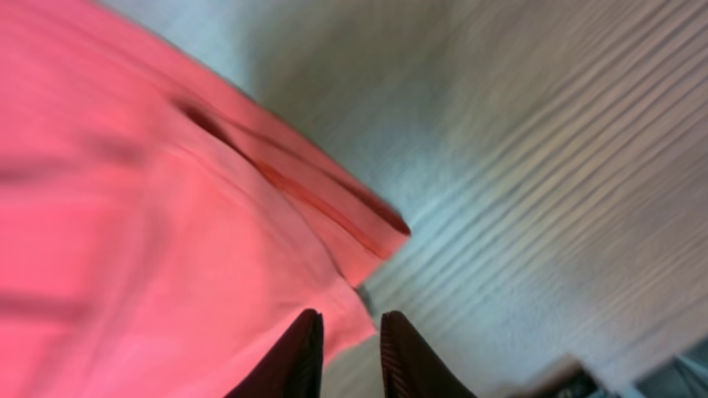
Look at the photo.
Question: What's the straight-line gap from fingertip to the red cloth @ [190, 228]?
Answer: Roughly 11.6 centimetres

